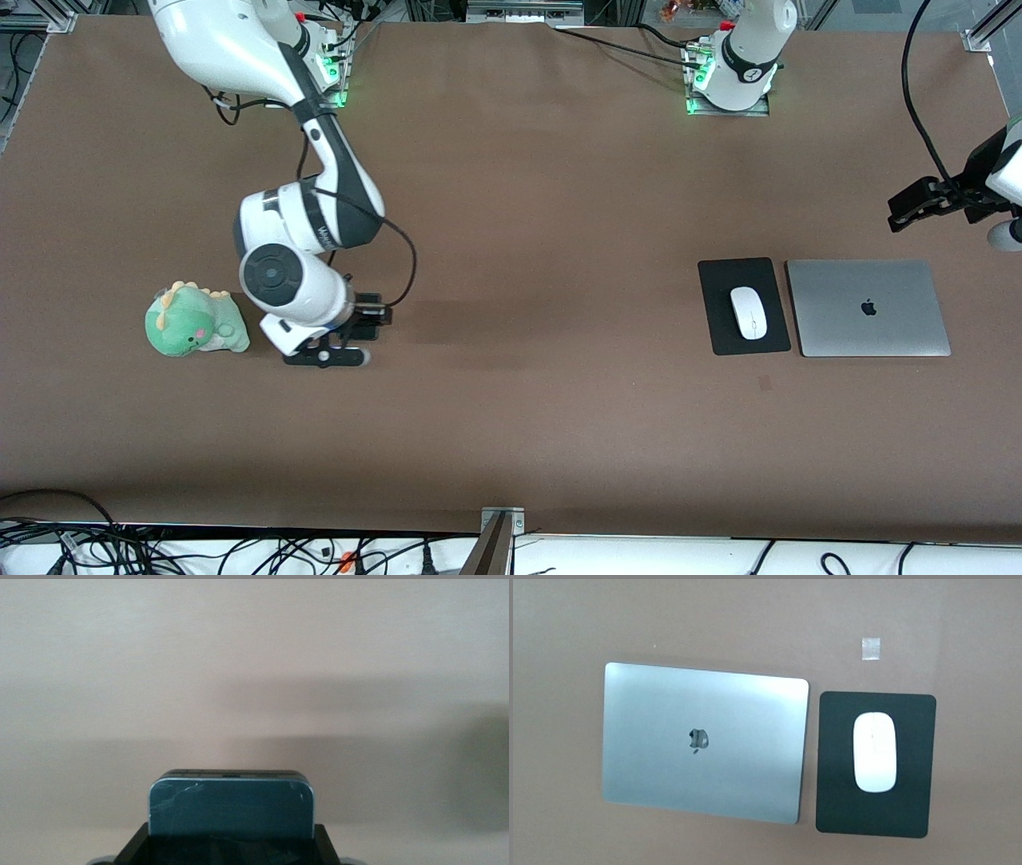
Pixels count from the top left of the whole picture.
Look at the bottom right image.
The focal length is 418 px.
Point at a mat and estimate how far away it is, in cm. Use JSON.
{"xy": [837, 799], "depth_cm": 60.7}
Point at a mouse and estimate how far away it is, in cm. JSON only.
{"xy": [874, 752], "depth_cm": 59.1}
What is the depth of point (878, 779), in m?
0.595
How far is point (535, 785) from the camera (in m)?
0.650
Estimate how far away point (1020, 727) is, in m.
0.572
